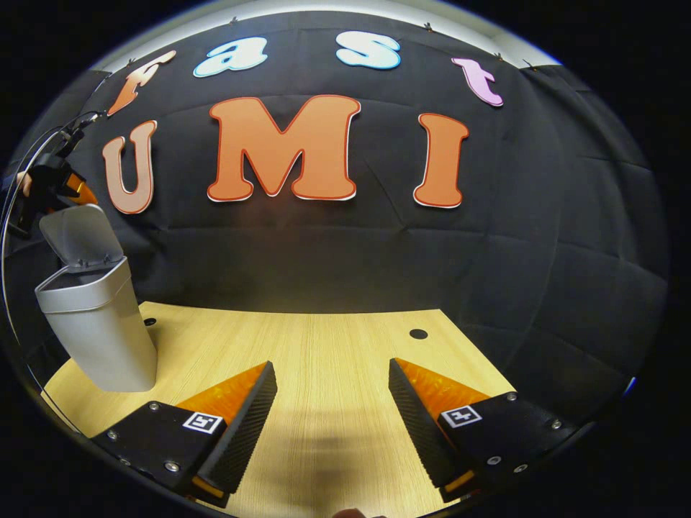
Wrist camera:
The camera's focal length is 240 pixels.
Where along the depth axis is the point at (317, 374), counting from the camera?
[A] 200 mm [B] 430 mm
B
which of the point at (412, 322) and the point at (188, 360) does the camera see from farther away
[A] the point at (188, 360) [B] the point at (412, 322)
B
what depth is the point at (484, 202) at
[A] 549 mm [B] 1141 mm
A
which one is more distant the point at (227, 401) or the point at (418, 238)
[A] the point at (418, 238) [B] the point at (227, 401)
A
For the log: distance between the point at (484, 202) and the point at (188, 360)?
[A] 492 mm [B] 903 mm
B
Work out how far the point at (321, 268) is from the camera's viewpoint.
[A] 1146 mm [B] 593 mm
B
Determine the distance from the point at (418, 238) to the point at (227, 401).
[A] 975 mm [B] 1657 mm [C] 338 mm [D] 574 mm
D
